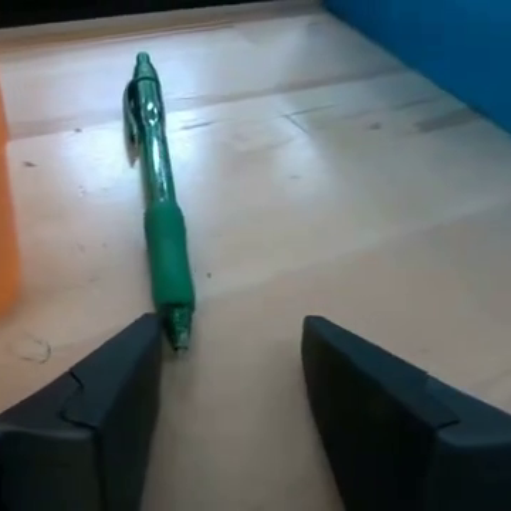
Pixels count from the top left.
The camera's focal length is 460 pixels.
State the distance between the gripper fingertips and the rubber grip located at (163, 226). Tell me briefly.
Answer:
Approximately 1.4 inches.
